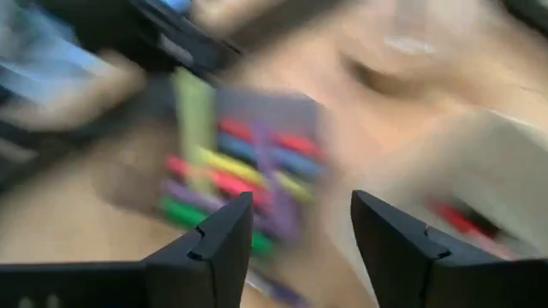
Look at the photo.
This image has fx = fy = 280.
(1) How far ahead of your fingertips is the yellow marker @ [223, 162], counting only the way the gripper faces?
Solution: About 16.7 cm
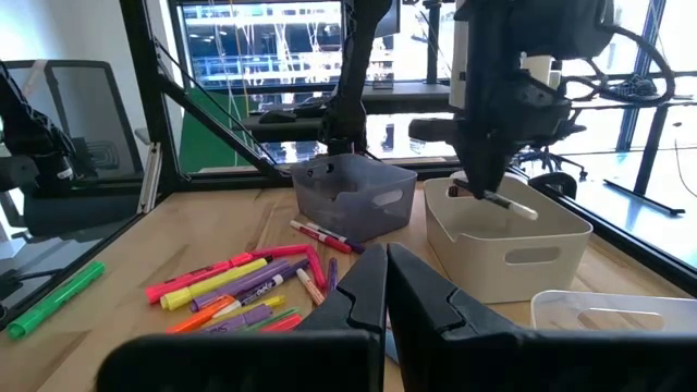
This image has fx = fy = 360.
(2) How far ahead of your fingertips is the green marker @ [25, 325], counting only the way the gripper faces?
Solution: About 18.1 cm
